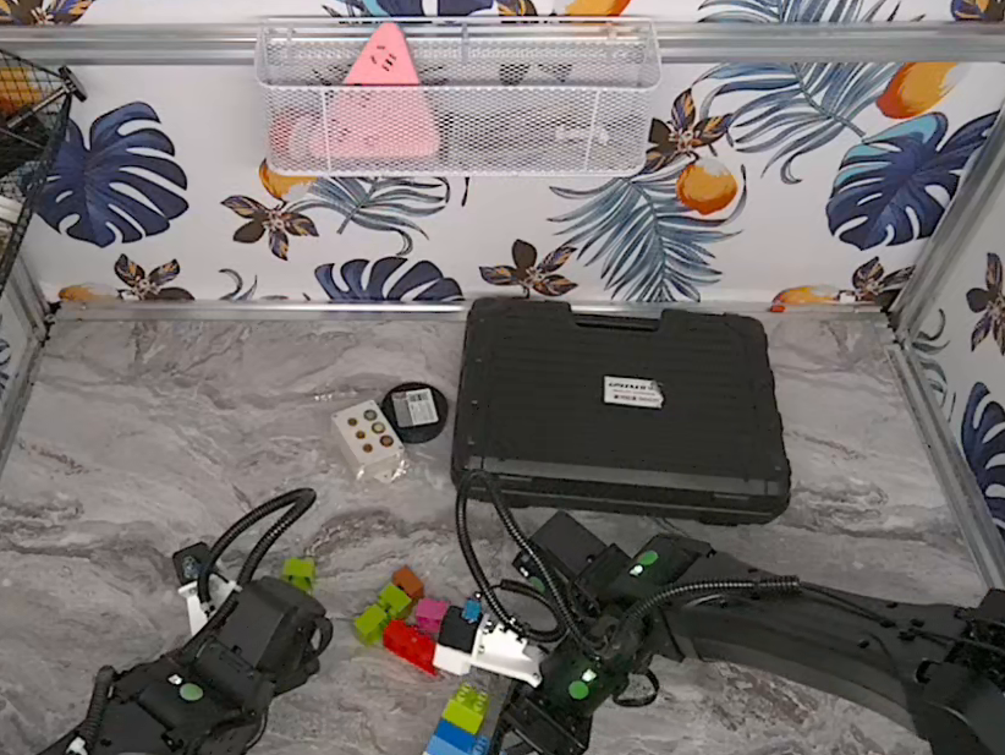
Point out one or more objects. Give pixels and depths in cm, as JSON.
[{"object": "black plastic tool case", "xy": [666, 409], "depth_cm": 105.2}, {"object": "pink triangle card", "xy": [383, 103], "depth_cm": 93.4}, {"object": "white remote control", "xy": [364, 432], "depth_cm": 106.9}, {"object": "black round tape measure", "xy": [417, 410], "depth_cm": 111.3}]
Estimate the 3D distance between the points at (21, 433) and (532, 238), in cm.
69.3
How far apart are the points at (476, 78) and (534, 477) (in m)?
0.46
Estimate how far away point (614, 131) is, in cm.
90.2
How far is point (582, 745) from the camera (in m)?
0.71
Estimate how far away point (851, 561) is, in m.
1.01
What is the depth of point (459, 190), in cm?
113.9
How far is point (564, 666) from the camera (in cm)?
72.8
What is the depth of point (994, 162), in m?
1.05
